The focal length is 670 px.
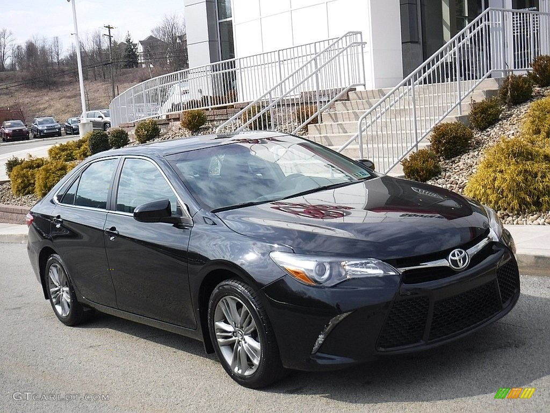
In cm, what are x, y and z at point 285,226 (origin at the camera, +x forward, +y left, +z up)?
(431, -7, -13)

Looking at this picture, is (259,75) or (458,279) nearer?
(458,279)

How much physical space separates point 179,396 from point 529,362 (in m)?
2.31

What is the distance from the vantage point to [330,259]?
12.9 ft

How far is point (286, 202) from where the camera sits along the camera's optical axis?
16.1 feet

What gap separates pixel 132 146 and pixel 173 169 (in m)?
1.16

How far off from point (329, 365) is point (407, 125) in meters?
9.06

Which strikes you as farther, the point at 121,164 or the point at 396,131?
the point at 396,131

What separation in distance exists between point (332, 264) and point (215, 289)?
0.94 m

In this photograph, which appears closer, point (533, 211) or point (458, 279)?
point (458, 279)

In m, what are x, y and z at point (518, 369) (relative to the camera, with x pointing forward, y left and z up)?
(4.25, -1.54, -1.03)

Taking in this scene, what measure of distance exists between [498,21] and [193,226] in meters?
10.5

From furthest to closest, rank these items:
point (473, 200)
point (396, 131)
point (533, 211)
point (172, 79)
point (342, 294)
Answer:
1. point (172, 79)
2. point (396, 131)
3. point (533, 211)
4. point (473, 200)
5. point (342, 294)

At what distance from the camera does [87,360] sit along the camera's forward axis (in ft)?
18.1

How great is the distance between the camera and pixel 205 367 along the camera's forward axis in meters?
5.00

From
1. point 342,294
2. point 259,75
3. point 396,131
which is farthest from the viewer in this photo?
point 259,75

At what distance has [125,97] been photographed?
79.3 ft

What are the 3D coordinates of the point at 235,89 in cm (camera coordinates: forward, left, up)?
(2047, 120, 355)

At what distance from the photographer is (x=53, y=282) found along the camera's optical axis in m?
6.64

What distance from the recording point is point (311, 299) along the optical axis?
3910 mm

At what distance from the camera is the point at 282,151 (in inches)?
228

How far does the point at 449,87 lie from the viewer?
12.6 metres

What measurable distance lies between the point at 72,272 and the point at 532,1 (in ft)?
52.2
